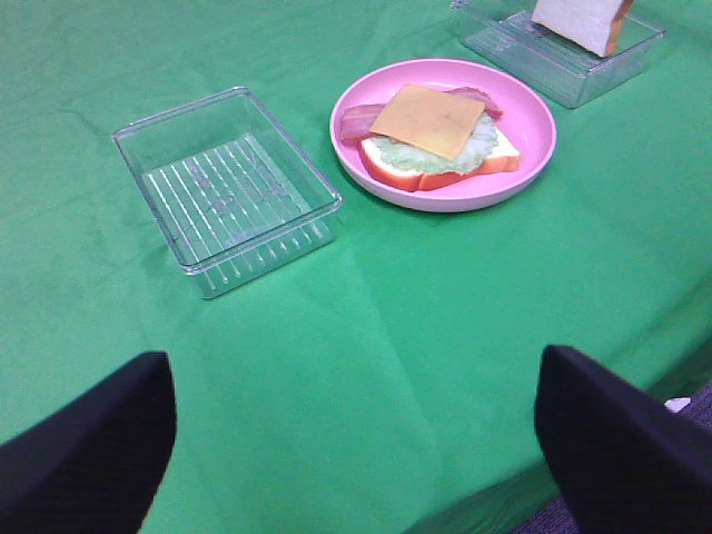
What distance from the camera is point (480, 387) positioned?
380 mm

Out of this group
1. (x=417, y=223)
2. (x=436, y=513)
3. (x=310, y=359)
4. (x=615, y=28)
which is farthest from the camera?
(x=615, y=28)

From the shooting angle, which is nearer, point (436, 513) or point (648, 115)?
point (436, 513)

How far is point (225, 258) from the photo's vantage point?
0.40 meters

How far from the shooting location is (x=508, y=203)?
493mm

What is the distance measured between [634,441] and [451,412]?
29.8 cm

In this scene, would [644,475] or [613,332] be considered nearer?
[644,475]

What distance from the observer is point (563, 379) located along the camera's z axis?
0.11m

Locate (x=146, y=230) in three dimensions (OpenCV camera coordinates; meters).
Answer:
(-0.181, -0.010, 0.482)

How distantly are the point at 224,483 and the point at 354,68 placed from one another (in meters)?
0.47

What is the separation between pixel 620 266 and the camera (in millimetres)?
445

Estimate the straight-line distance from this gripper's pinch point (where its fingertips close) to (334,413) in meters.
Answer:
0.26

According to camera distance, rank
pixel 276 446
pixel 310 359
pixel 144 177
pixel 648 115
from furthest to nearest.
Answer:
pixel 648 115, pixel 144 177, pixel 310 359, pixel 276 446

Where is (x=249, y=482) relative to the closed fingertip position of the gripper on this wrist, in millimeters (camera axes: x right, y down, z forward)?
(-64, 117, 223)

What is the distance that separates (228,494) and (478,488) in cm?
15.4

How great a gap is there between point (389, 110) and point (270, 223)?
0.16 meters

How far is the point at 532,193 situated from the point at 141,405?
45.3cm

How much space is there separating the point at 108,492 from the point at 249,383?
30.3 cm

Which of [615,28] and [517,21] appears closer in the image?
[615,28]

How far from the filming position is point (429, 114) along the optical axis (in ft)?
1.72

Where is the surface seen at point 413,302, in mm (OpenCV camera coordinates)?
(46, 46, 427)

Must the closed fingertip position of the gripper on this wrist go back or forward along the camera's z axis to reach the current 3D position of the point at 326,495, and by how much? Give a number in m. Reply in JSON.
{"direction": "forward", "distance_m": 0.217}

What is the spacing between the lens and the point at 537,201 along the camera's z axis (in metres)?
0.49

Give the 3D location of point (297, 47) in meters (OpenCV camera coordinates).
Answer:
(-0.069, -0.239, 0.675)

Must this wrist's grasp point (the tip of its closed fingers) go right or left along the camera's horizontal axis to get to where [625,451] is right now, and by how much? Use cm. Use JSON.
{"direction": "right", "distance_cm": 4.3}

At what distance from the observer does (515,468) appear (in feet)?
1.15

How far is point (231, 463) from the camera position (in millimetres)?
351
